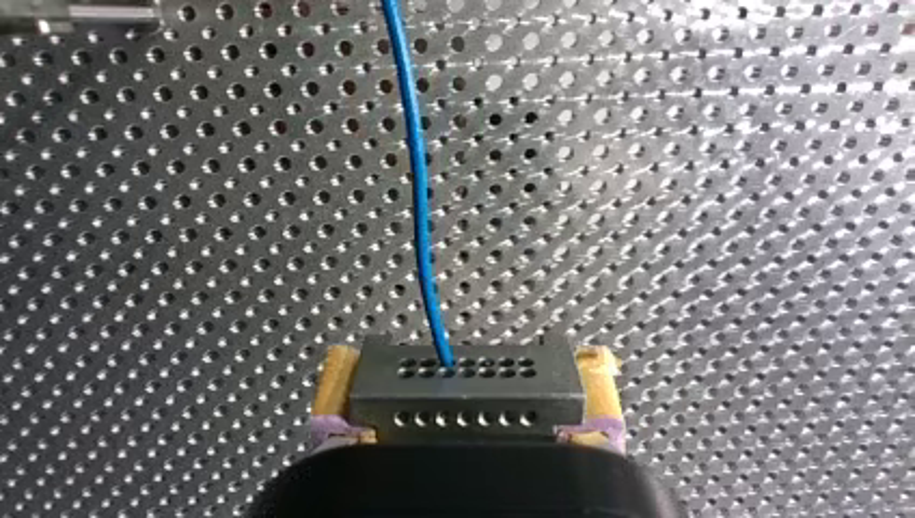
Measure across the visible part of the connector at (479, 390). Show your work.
True size ≈ 4.1 cm
Opposite edges: (346, 390), (581, 390)
Size in the image = 581 - 346 = 235 px
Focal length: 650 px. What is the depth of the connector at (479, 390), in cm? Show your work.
Depth = focal length · true size / size in the image = 650 · 4.1 / 235 = 11.3 cm
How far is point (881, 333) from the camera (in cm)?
41.3
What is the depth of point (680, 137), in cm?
36.6
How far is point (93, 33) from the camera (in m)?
0.34
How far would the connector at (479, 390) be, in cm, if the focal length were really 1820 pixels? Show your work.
Depth = focal length · true size / size in the image = 1820 · 4.1 / 235 = 31.8 cm
